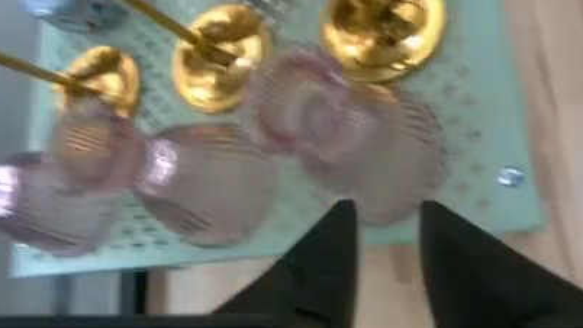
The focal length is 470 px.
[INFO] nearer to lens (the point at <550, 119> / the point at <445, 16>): the point at <445, 16>
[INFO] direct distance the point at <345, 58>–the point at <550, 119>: 0.192 m
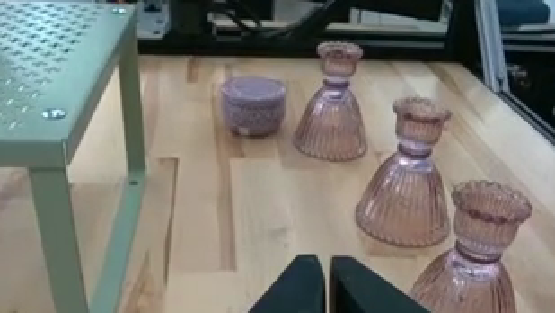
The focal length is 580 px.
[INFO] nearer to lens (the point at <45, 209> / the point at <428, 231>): the point at <45, 209>
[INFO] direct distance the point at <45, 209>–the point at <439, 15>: 0.800 m
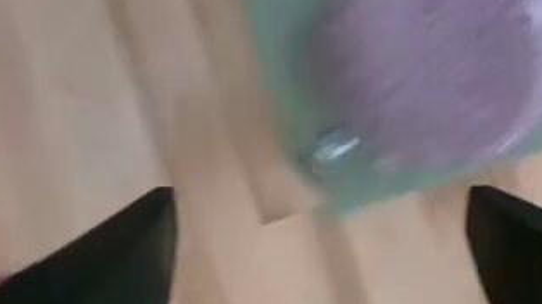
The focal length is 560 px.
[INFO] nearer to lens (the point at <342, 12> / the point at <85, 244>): the point at <85, 244>
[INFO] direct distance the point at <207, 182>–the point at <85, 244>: 0.230 m
